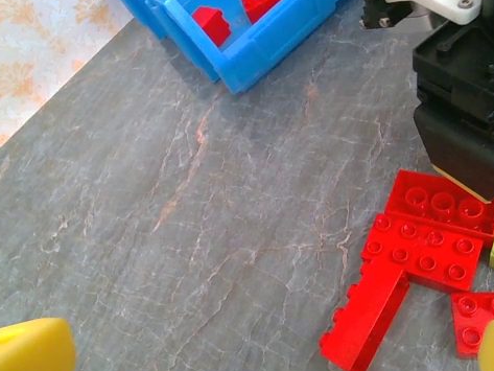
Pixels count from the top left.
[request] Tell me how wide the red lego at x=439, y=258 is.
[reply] 34 millimetres
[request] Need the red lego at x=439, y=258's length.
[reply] 63 millimetres
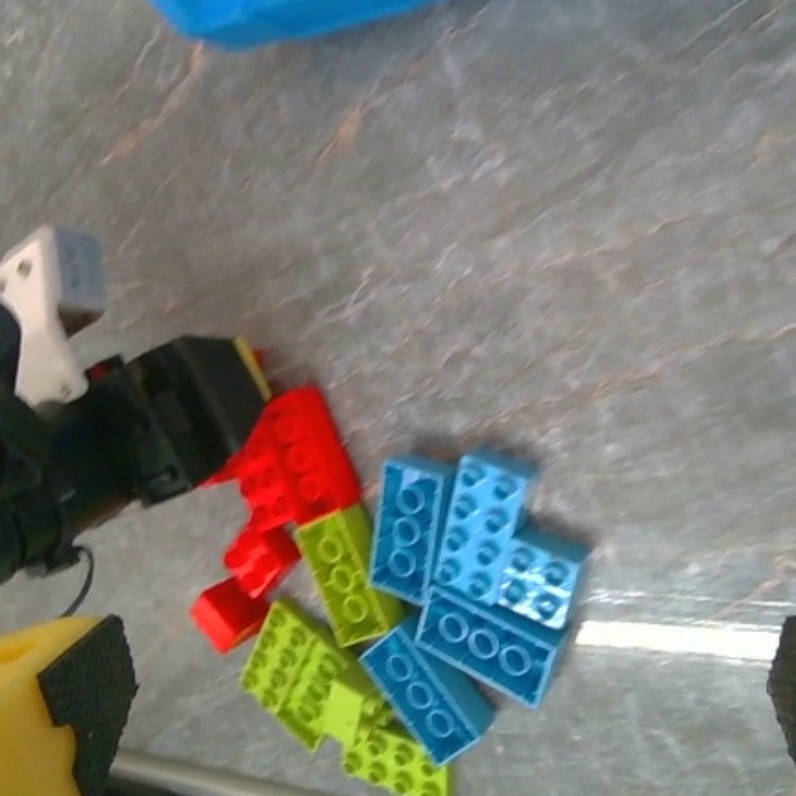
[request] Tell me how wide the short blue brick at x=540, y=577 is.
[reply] 30 millimetres
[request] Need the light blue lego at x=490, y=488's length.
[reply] 67 millimetres
